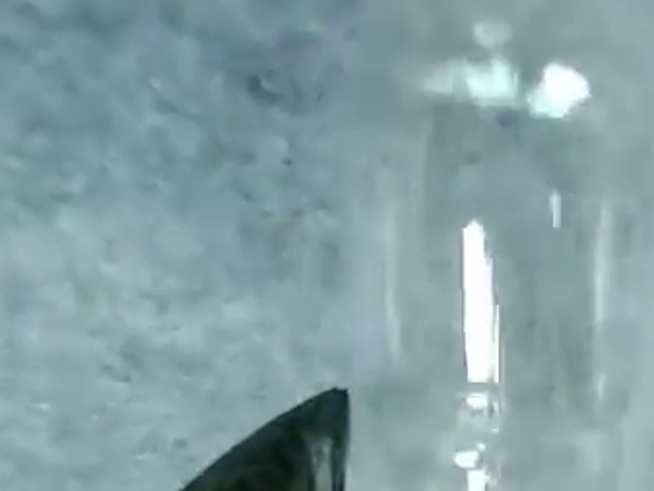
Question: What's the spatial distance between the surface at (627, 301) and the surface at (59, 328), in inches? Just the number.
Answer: 3.7

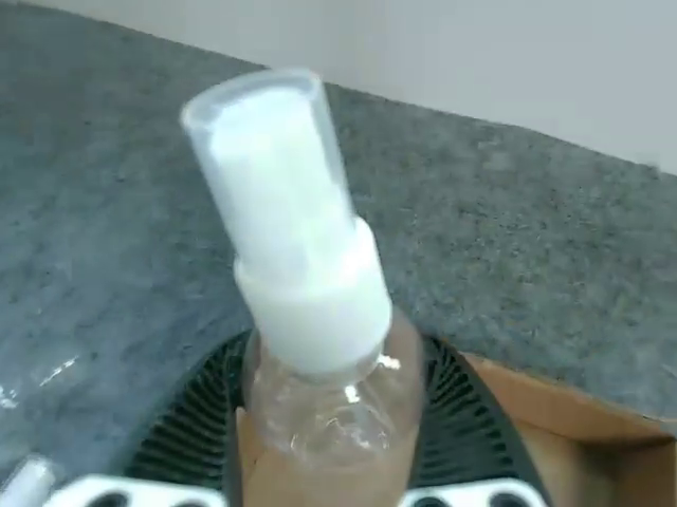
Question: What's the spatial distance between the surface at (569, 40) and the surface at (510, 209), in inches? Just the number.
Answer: 3.4

